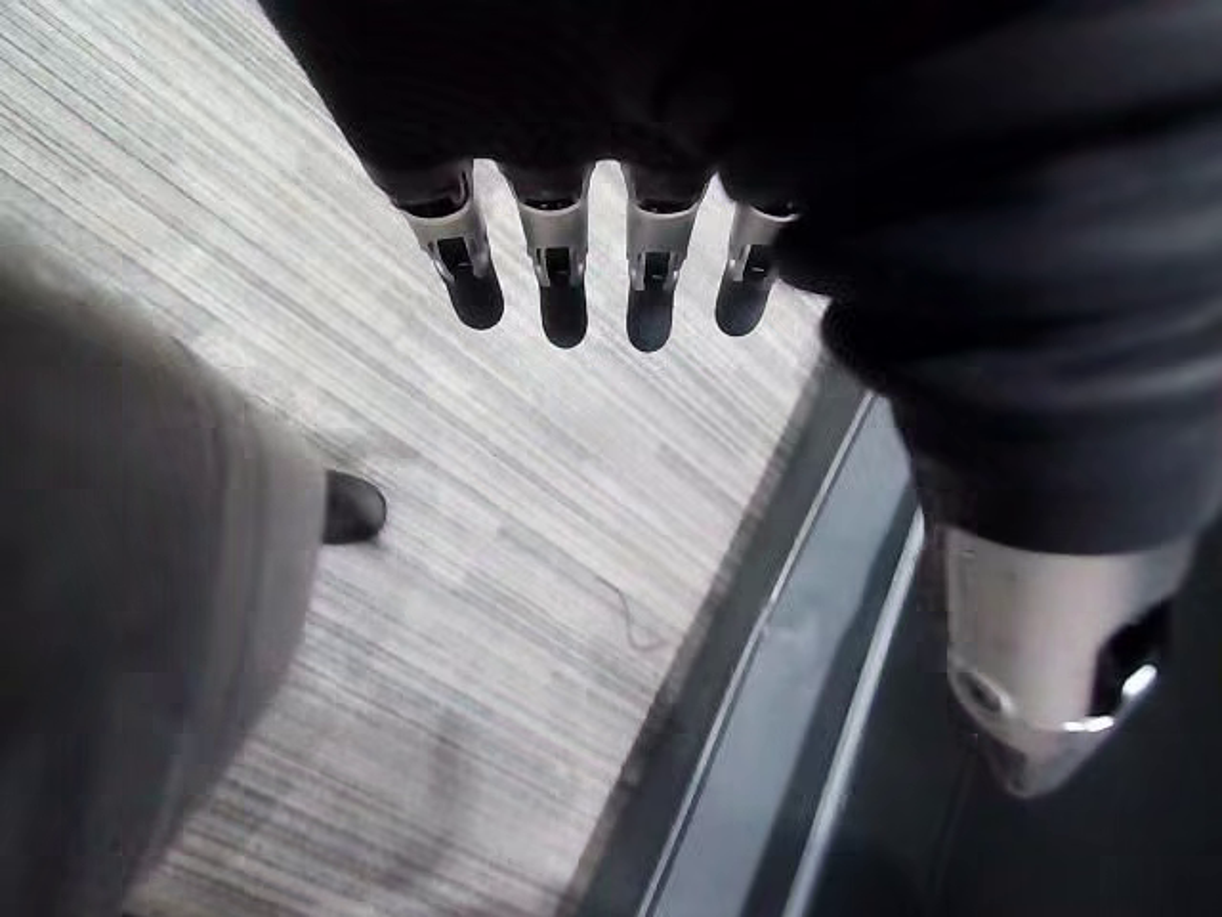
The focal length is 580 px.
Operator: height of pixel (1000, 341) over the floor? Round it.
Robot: approximately 58 cm
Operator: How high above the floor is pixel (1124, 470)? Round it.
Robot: approximately 58 cm
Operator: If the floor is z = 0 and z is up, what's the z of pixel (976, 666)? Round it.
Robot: approximately 55 cm
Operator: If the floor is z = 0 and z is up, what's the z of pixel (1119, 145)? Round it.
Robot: approximately 59 cm
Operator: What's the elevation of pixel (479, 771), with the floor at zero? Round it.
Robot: approximately 0 cm
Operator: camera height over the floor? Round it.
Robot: approximately 61 cm
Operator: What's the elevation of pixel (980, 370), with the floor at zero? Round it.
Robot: approximately 57 cm
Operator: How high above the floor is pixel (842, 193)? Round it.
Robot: approximately 57 cm
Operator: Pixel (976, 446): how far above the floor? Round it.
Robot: approximately 57 cm
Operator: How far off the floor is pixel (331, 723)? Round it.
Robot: approximately 0 cm
